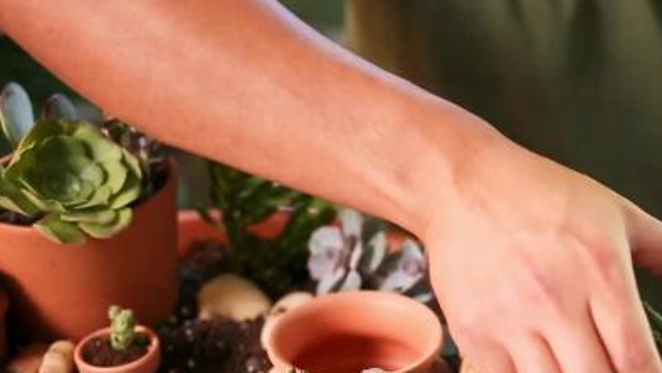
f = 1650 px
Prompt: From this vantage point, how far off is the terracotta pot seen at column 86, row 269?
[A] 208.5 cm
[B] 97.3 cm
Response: [B]

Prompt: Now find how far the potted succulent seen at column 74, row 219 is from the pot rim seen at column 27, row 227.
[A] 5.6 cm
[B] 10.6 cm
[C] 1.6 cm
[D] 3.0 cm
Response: [D]

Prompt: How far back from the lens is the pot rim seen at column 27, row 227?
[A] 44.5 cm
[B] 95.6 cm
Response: [B]

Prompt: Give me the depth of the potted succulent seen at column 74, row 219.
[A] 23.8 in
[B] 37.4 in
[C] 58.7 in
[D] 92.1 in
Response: [B]

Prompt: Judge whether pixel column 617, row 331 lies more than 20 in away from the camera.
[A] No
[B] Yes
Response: [B]

